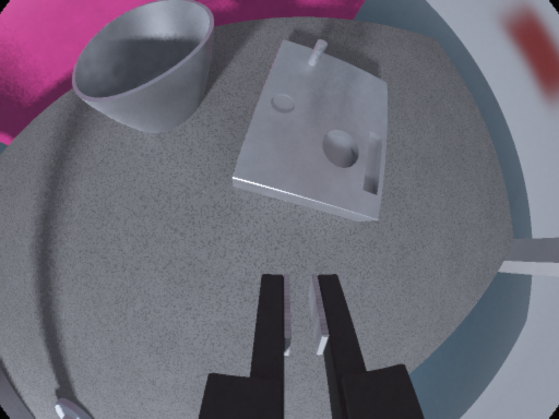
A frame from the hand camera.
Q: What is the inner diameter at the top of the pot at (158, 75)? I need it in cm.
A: 12 cm.
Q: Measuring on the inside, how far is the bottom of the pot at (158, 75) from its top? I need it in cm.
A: 9 cm.
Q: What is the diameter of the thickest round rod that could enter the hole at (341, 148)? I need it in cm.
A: 4 cm.
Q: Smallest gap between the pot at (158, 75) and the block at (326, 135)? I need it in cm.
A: 5 cm.
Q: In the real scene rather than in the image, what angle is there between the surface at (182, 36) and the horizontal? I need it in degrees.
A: 79 degrees.
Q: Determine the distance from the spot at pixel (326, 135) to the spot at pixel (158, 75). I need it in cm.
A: 21 cm.
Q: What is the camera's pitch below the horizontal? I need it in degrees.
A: 78 degrees.
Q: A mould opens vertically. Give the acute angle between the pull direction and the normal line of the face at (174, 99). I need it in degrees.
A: 81 degrees.
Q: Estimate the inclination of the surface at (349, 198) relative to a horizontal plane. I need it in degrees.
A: 0 degrees.
